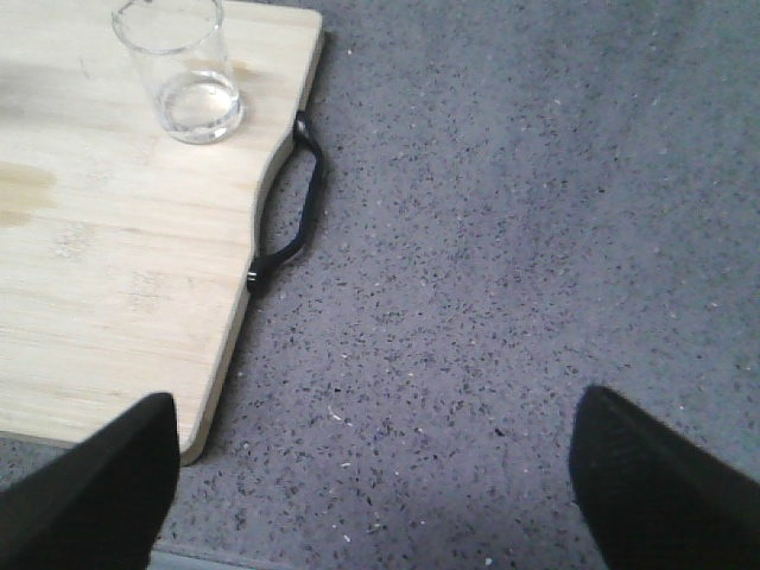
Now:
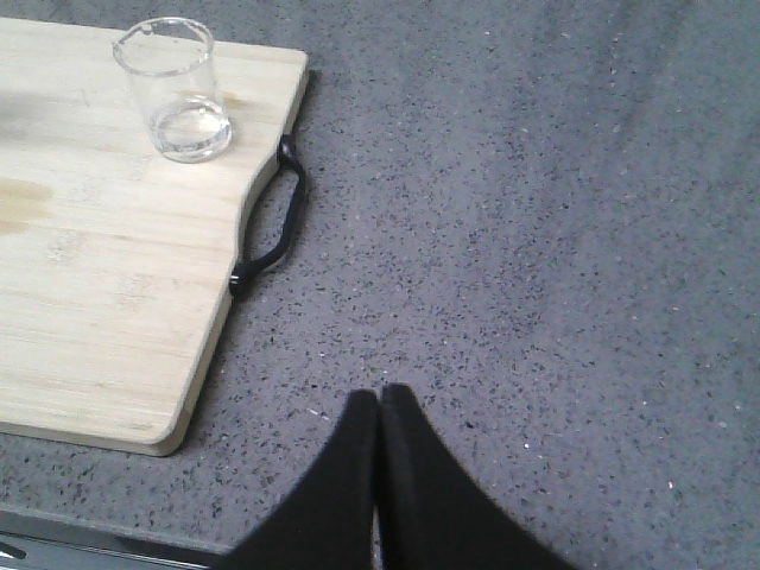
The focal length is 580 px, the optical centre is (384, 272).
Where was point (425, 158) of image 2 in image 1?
[450, 135]
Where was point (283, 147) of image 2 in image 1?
[298, 125]
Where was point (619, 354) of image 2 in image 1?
[656, 356]
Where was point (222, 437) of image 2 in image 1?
[244, 445]
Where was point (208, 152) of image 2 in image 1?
[219, 132]
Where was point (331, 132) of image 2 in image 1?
[349, 105]
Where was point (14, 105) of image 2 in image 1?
[10, 77]
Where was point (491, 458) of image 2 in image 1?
[521, 468]
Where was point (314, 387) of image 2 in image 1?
[337, 391]
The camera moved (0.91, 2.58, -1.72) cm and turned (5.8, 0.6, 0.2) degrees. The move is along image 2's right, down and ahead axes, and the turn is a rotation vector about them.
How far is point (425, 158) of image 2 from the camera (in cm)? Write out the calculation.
In image 1: (450, 135)
Lens distortion: small
With the camera's turn undone = (450, 135) rotated by (-5.8, -0.6, -0.2) degrees = (442, 196)
Shift in y = 196 - 158 = 38 px
Pixels from centre = 196 - 272 = -76 px
Depth = (focal length * move down - pixels from centre * move ahead) / shift = (580 * 2.58 - (-76) * (-1.72)) / 38 = (1496.4 - 130.72) / 38 = 1365.68 / 38 = 35.9 cm
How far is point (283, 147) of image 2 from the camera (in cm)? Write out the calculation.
In image 1: (298, 125)
Lens distortion: small
With the camera's turn undone = (298, 125) rotated by (-5.8, -0.6, -0.2) degrees = (293, 186)
Shift in y = 186 - 147 = 39 px
Pixels from centre = 186 - 272 = -86 px
Depth = (focal length * move down - pixels from centre * move ahead) / shift = (580 * 2.58 - (-86) * (-1.72)) / 39 = (1496.4 - 147.92) / 39 = 1348.48 / 39 = 34.6 cm
